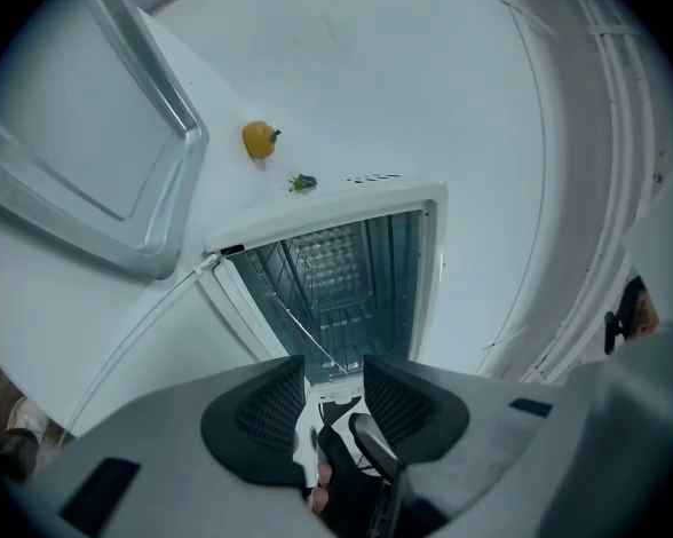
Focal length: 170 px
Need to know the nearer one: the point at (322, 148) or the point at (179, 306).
In the comparison between the point at (322, 148) and the point at (179, 306), the closer to the camera is the point at (179, 306).
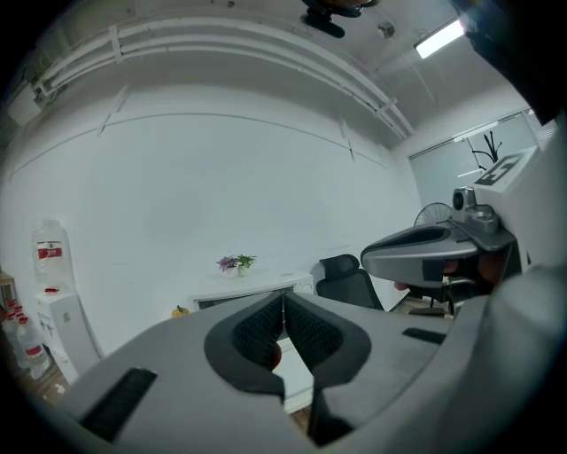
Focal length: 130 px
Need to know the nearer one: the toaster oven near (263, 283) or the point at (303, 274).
In the comparison between the toaster oven near (263, 283) and the point at (303, 274), the closer to the camera is the toaster oven near (263, 283).
